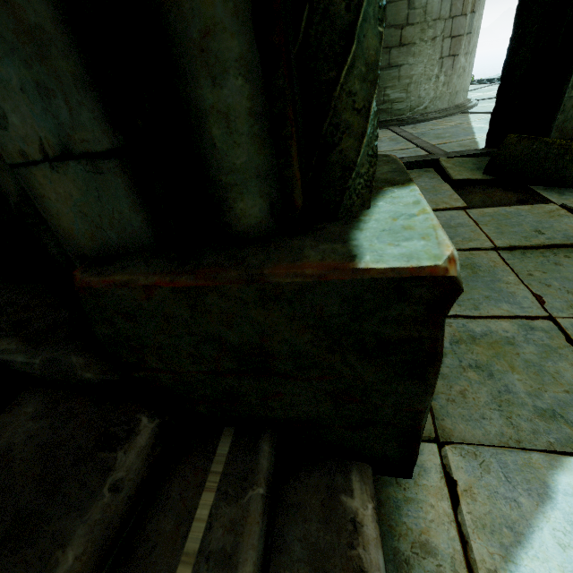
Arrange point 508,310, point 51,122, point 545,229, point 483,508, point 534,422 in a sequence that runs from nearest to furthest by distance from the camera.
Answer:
1. point 51,122
2. point 483,508
3. point 534,422
4. point 508,310
5. point 545,229

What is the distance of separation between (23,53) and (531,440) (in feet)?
6.55

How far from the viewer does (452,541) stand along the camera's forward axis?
962 mm

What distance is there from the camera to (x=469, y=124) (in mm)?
6449

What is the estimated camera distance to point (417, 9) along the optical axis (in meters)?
6.40

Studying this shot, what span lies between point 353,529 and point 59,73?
1.44m

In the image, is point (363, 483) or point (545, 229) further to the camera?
point (545, 229)

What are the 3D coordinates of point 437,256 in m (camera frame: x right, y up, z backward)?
(0.31, 0.06, -0.59)

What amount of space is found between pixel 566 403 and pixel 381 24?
167cm

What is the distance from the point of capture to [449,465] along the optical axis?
3.74 feet

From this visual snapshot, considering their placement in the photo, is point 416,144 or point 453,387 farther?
point 416,144

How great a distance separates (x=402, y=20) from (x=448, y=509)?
8988mm

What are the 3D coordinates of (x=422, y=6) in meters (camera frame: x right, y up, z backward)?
(3.02, 6.24, -6.39)

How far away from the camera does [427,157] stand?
424 centimetres

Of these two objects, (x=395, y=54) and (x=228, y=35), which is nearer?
(x=228, y=35)

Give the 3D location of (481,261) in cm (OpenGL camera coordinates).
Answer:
(150, 19, -221)

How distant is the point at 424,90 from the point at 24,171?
360 inches

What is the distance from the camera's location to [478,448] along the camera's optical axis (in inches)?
46.1

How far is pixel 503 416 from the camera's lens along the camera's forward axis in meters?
1.29

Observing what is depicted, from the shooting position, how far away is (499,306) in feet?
5.94

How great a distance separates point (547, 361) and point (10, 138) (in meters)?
2.27

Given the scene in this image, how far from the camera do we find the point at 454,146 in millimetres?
5195

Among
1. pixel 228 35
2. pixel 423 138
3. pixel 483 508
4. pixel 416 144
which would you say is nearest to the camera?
pixel 228 35
